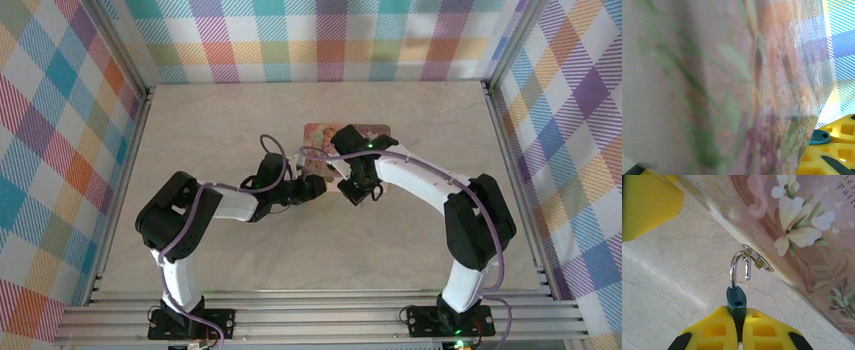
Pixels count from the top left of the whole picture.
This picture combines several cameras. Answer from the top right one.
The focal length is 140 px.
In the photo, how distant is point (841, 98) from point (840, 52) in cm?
17.9

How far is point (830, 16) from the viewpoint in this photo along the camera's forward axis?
1.763 feet

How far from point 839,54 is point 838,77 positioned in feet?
0.296

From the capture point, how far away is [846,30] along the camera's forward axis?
1.698 ft

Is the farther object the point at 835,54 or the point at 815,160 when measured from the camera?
the point at 835,54

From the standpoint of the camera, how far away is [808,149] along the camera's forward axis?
0.070 metres

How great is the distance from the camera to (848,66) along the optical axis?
529 millimetres

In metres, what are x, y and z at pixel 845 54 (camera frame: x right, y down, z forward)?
(0.408, -0.125, 0.528)

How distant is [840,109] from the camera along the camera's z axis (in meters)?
0.563

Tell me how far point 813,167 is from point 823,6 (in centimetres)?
67.0

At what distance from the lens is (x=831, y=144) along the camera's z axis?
12.3 cm

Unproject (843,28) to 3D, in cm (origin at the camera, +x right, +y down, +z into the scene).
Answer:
(39.4, -21.7, 52.2)

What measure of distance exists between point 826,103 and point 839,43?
0.781 feet

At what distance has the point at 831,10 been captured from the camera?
1.749 ft

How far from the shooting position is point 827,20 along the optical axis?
0.545m

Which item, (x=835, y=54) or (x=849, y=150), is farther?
(x=835, y=54)

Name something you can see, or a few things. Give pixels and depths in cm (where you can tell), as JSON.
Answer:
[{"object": "blurred box", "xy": [731, 91]}, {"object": "teal handle", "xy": [819, 137], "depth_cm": 12.5}]
